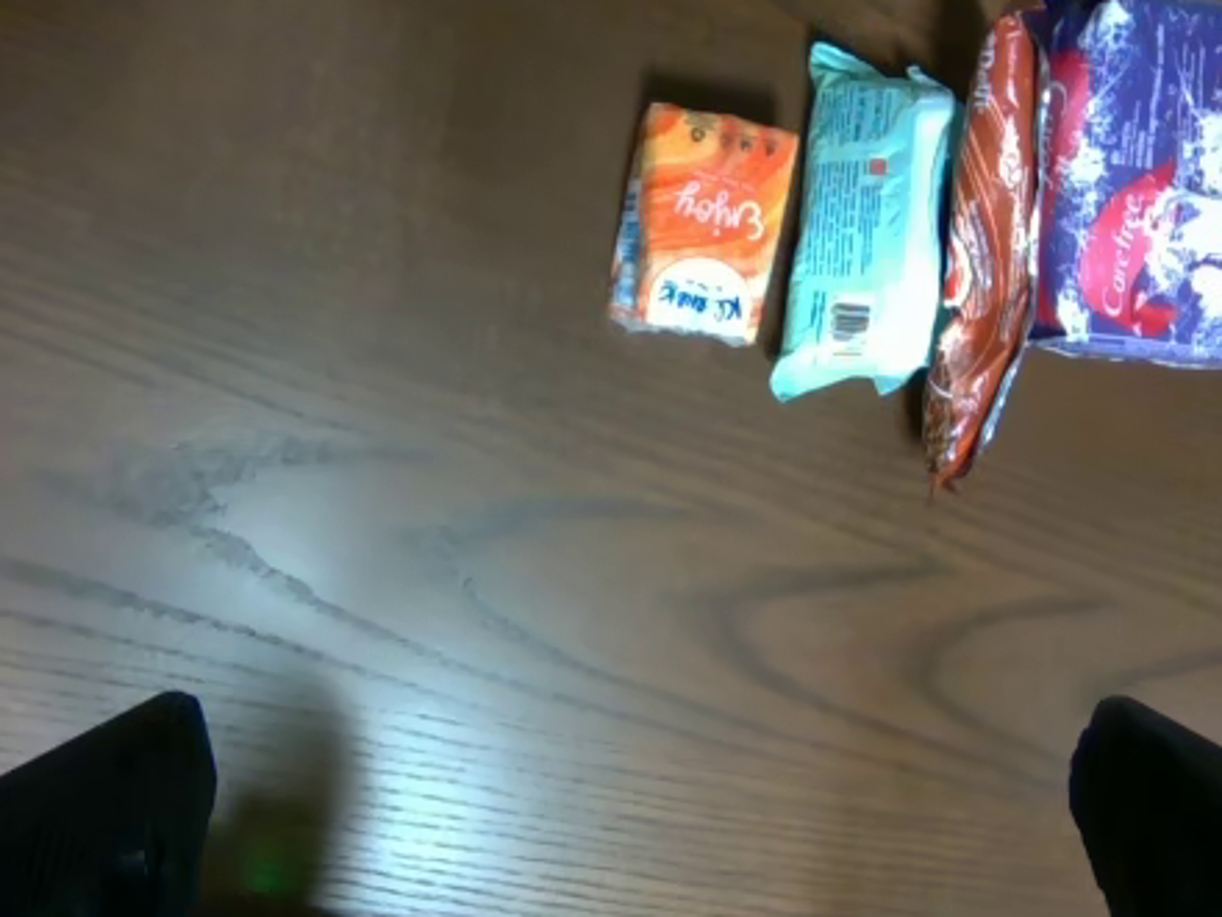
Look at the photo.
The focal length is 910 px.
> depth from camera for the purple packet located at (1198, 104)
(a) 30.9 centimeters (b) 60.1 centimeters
a
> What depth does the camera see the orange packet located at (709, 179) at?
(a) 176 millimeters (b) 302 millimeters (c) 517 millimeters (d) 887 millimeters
b
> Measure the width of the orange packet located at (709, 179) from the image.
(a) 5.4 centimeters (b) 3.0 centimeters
a
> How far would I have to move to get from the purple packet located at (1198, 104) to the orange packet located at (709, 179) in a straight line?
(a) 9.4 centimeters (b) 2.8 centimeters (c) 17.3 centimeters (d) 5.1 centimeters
c
